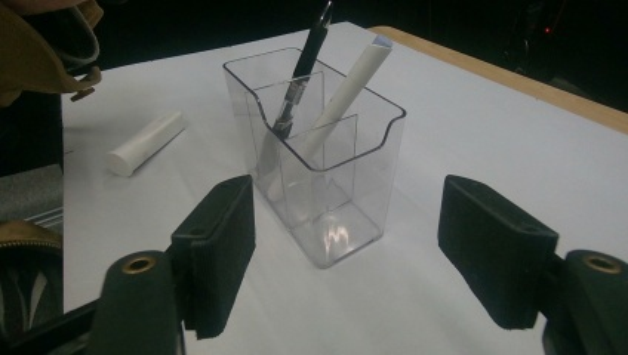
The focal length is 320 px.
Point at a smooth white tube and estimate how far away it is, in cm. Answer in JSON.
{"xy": [128, 157], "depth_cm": 28.5}
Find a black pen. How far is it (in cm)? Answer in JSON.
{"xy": [317, 34], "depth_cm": 21.8}
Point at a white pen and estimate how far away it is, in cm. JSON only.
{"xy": [378, 49], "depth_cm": 17.6}
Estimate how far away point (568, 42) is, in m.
1.777
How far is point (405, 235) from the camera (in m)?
0.237
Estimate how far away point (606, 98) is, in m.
1.635
